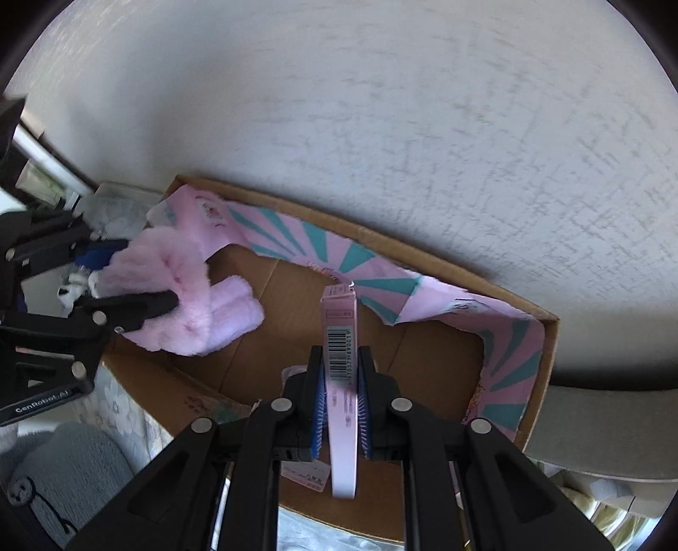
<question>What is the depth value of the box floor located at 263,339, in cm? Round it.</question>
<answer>~23 centimetres</answer>
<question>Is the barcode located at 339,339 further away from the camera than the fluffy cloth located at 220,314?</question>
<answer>no</answer>
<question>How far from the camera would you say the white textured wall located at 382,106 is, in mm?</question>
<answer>~78 millimetres</answer>
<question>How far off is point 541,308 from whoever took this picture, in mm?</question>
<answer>~126 millimetres</answer>
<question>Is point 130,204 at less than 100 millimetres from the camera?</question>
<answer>no</answer>
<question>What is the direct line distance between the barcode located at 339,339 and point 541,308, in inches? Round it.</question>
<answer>~5 inches</answer>
